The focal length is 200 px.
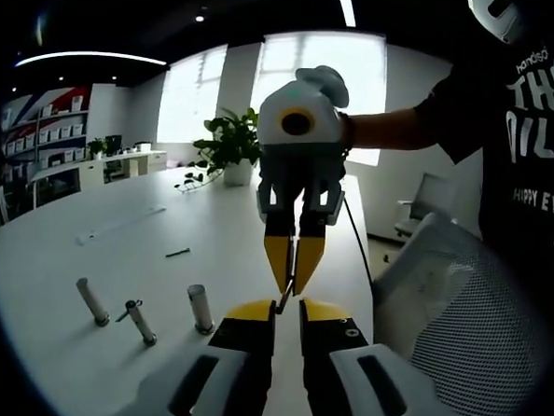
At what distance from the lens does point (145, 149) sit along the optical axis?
119.91 inches

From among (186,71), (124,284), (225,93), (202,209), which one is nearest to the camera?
(124,284)

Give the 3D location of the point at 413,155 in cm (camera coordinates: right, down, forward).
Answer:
(164.4, -65.3, 192.0)

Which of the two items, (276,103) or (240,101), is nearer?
(276,103)

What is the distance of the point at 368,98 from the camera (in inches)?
80.98

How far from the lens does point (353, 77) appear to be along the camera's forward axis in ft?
6.738

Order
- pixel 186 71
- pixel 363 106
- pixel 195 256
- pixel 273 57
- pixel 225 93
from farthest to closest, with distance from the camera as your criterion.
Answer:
1. pixel 186 71
2. pixel 225 93
3. pixel 273 57
4. pixel 363 106
5. pixel 195 256

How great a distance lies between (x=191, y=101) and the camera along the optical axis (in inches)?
126.55

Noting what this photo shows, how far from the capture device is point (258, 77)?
255.9 cm

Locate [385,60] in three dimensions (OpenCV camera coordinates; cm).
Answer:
(140.3, -197.0, 176.1)

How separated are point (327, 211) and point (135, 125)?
582.2cm

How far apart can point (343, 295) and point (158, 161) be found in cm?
355.9

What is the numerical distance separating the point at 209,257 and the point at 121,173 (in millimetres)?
3819

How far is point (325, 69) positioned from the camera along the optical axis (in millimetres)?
142

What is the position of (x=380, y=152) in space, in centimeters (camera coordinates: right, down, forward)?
(124.9, -68.0, 209.2)

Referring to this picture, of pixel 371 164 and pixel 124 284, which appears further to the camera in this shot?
pixel 371 164

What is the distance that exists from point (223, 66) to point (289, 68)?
1217 millimetres

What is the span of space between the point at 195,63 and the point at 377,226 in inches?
173.70

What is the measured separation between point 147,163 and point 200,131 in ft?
3.688

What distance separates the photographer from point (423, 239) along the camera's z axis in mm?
246

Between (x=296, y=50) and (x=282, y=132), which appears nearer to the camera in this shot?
(x=282, y=132)

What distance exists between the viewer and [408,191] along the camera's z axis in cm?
204.7

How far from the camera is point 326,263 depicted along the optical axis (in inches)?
14.27
